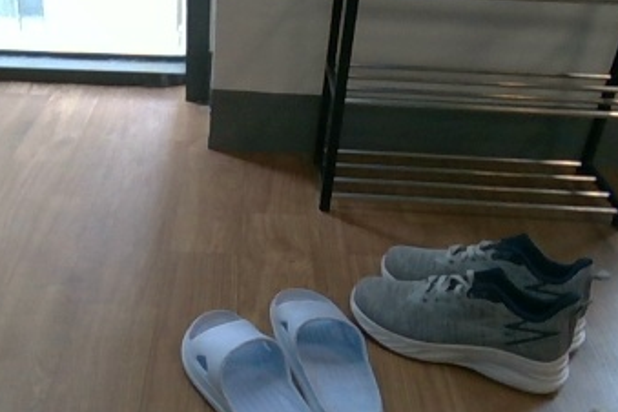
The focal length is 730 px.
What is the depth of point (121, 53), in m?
1.964
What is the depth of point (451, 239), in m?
1.111
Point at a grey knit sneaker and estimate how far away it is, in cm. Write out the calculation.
Location: (473, 321)
Edges: (358, 284), (570, 346)
Apparent span = sqrt((570 - 358)^2 + (346 - 284)^2) = 221 px
Real span: about 25.2 cm
Depth = focal length * real span / apparent span = 730 * 25.2 / 221 = 83.2 cm
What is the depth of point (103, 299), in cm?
96.7
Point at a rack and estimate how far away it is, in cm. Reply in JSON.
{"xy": [569, 185], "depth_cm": 128.3}
